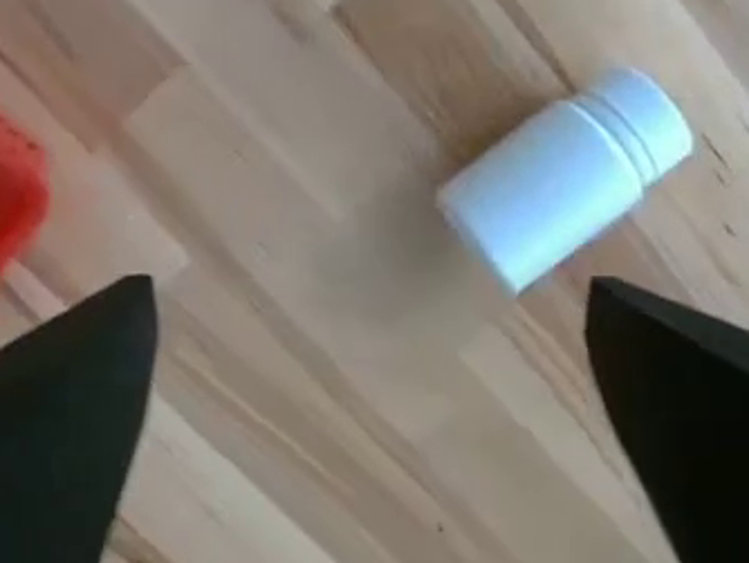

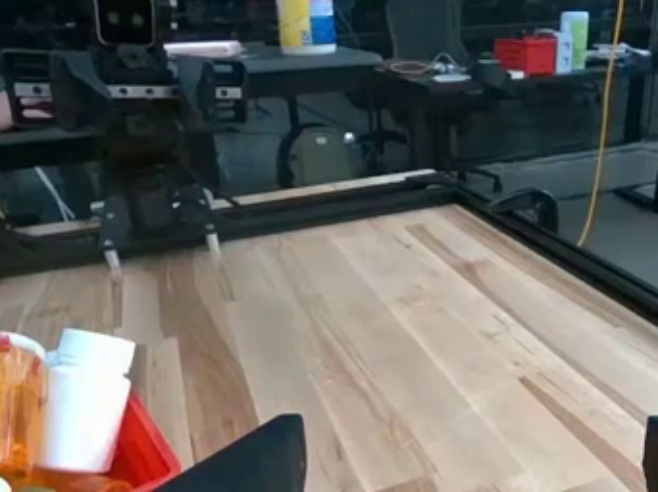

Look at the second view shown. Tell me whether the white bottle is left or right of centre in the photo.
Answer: left
